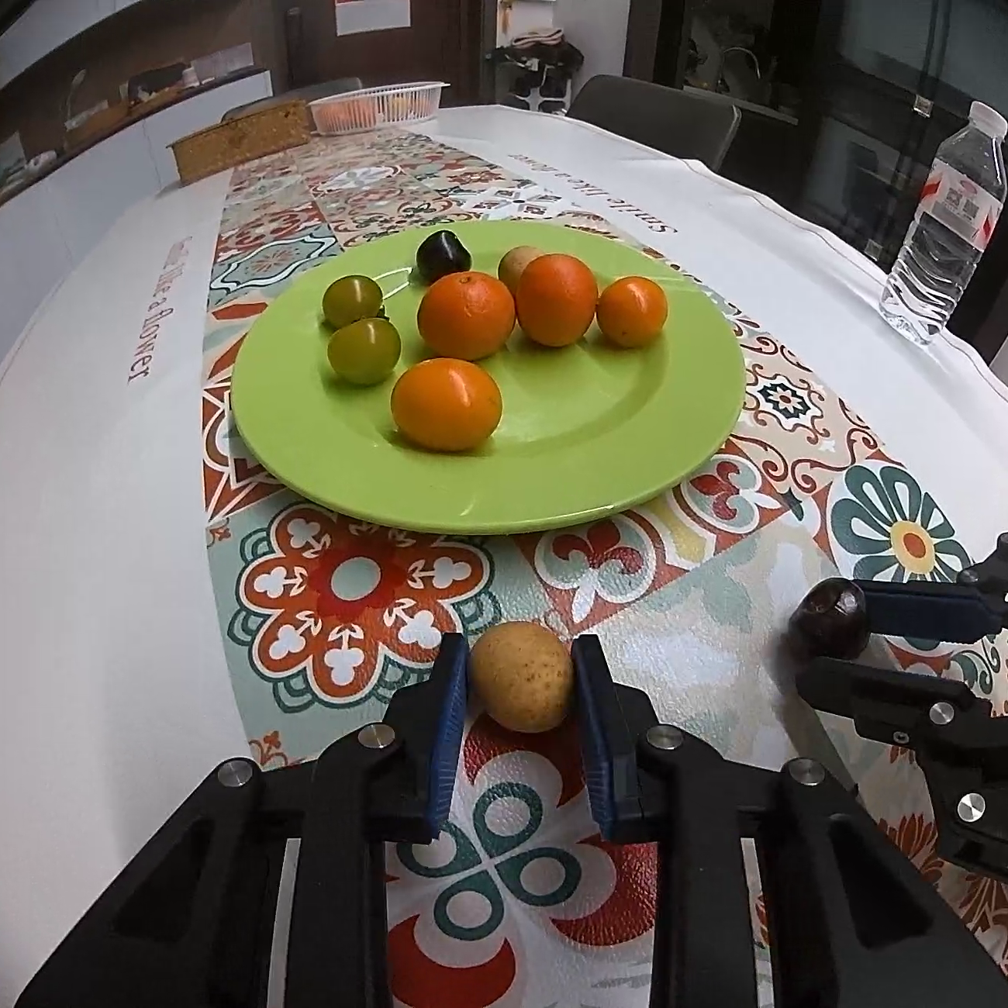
### How far away does the tan-brown fruit at 518,663 sit from the point where this was shot?
About 10.5 cm.

### Distance of the green plate at 600,428 relative to the tan-brown fruit at 518,663?
About 9.5 cm.

### Width of the orange at 445,404 please.
About 3.6 cm.

### what depth is the green plate at
About 16.6 cm.

